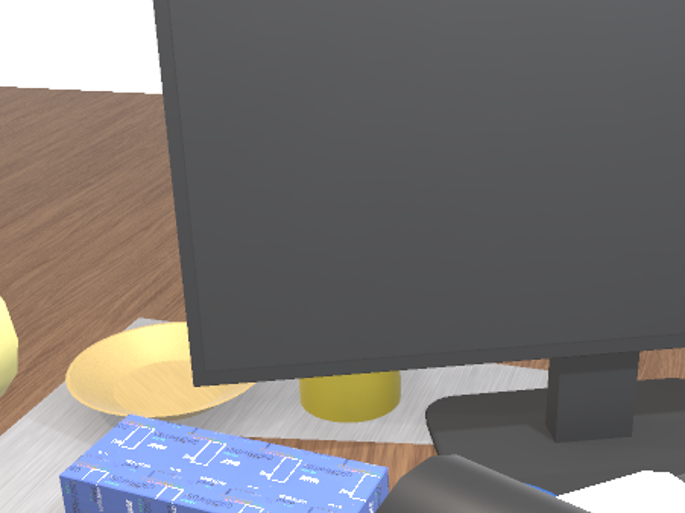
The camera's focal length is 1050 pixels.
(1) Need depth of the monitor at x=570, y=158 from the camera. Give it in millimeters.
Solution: Roughly 653 millimeters from the viewpoint.
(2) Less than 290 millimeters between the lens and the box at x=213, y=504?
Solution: no
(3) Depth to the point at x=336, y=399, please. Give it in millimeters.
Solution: Around 790 millimeters.
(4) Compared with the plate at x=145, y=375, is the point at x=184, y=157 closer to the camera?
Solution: yes
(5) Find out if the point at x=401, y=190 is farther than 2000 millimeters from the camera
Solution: no
